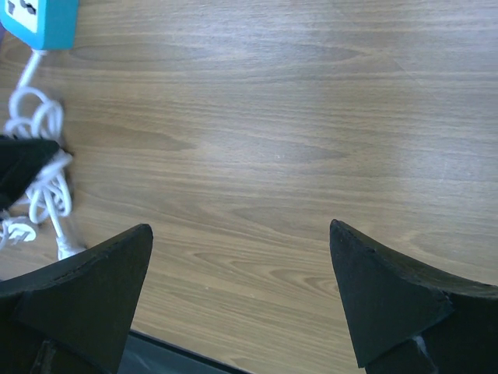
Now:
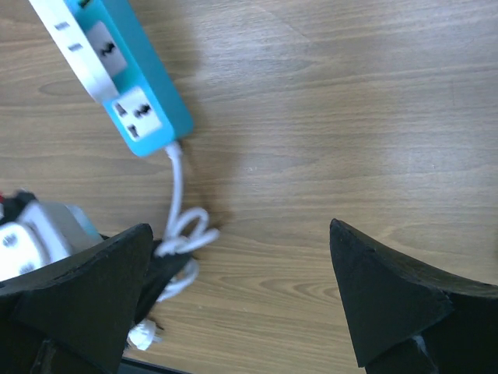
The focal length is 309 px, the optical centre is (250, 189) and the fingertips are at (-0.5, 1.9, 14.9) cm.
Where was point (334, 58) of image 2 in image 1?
[383, 51]
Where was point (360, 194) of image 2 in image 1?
[388, 195]
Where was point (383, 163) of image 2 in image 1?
[416, 165]
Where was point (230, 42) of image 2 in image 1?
[275, 22]
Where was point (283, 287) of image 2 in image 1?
[294, 279]
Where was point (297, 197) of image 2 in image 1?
[322, 190]
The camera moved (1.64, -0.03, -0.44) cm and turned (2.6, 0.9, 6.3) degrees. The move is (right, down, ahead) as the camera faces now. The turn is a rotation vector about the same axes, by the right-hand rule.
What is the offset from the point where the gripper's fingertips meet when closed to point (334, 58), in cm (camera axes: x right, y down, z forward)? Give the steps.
Same point in image 1: (383, 51)
Lens distortion: small
Corrected for the turn = (383, 51) rotated by (-2.6, -0.9, -6.3) degrees = (360, 55)
Parallax in x = 360 - 334 = 26 px
Pixels from centre = 360 - 250 = 110 px
Depth = (focal length * move right - pixels from centre * move ahead) / parallax = (309 * 1.64 - 110 * (-0.44)) / 26 = (506.76 - (-48.4)) / 26 = 555.16 / 26 = 21.4 cm
Right of the camera = (x - centre x) * depth / focal length = (334 - 250) * 21.4 / 309 = 5.8 cm
Down from the camera = (y - centre y) * depth / focal length = (58 - 189) * 21.4 / 309 = -9.1 cm
From the fingertips = (right, down, depth) - fingertips = (5.8, -9.1, 21.4) - (-0.5, 1.9, 14.9) = (6.3, -11.0, 6.5) cm
Between the fingers? no
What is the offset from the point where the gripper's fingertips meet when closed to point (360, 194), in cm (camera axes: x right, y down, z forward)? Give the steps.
Same point in image 1: (388, 195)
Lens distortion: small
Corrected for the turn = (388, 195) rotated by (-2.6, -0.9, -6.3) degrees = (383, 194)
Parallax in x = 383 - 360 = 23 px
Pixels from centre = 383 - 250 = 133 px
Depth = (focal length * move right - pixels from centre * move ahead) / parallax = (309 * 1.64 - 133 * (-0.44)) / 23 = (506.76 - (-58.52)) / 23 = 565.28 / 23 = 24.6 cm
Right of the camera = (x - centre x) * depth / focal length = (360 - 250) * 24.6 / 309 = 8.8 cm
Down from the camera = (y - centre y) * depth / focal length = (194 - 189) * 24.6 / 309 = 0.4 cm
From the fingertips = (right, down, depth) - fingertips = (8.8, 0.4, 24.6) - (-0.5, 1.9, 14.9) = (9.3, -1.5, 9.7) cm
Between the fingers? no
